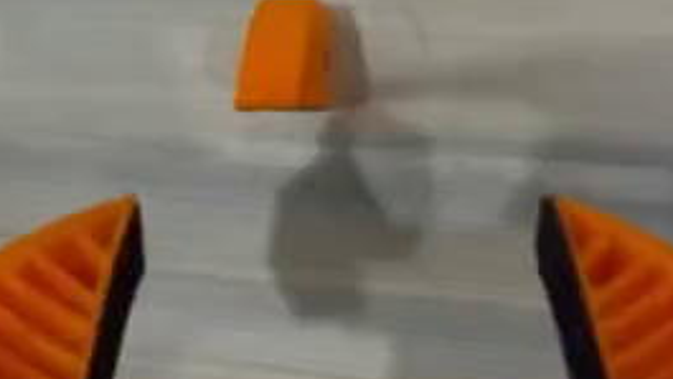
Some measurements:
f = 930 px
Prompt: the camera and the surface at 466,273 more than 10 inches apart? Answer in JSON.
Response: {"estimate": true}

Prompt: How long would a straight line from the surface at 201,158 to the surface at 186,240 be, in inches? Answer in JSON.
Response: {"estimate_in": 1.3}

Prompt: What's the z-distance of the surface at 458,202 from the camera, in inches? Answer in JSON.
Response: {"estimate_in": 14.2}

Prompt: What's the range from the camera to the surface at 227,36, in inches? Answer in JSON.
Response: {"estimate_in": 14.4}

Prompt: Find the real distance, not the image one, between the surface at 509,214 and the surface at 466,273. [inches] Answer in JSON.
Response: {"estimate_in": 1.1}

Prompt: Need depth of the surface at 120,62 from the camera. [inches] Answer in JSON.
Response: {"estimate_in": 14.6}

Prompt: What's the distance to the surface at 186,240 from the camera position, in inches? Answer in JSON.
Response: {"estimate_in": 14.7}

